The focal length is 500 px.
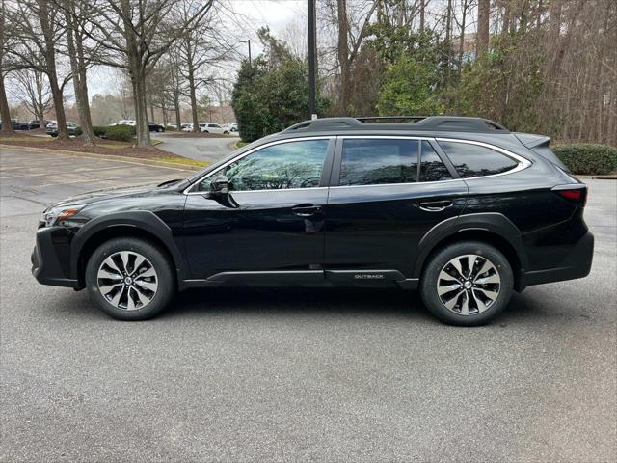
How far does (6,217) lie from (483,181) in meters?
8.83

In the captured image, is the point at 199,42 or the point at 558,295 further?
the point at 199,42

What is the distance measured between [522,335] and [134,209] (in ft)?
11.1

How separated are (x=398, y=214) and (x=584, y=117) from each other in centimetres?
1817

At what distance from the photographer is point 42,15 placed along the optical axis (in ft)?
63.8

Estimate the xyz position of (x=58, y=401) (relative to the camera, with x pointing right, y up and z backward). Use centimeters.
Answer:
(-155, -106, -309)

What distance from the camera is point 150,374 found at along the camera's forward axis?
11.2 ft

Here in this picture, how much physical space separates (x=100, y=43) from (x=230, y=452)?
20.5 metres

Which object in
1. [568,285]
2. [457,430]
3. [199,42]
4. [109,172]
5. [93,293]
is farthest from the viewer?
[199,42]

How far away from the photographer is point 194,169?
1705 centimetres

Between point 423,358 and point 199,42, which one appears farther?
point 199,42

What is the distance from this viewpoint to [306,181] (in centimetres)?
424

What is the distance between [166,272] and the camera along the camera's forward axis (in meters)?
4.27

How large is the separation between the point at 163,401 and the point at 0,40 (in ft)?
82.0

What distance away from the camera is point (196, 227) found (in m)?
4.20

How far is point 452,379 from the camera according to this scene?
3350 mm

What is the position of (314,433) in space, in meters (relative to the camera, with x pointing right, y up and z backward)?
(0.03, -1.12, -2.77)

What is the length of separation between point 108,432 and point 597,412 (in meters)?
2.84

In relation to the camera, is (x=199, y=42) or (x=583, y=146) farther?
(x=199, y=42)

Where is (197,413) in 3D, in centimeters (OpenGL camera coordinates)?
(-66, -108, -296)

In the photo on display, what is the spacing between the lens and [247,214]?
416 cm

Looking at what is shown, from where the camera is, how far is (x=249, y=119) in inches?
1005

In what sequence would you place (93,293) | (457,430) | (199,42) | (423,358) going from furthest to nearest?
(199,42) → (93,293) → (423,358) → (457,430)
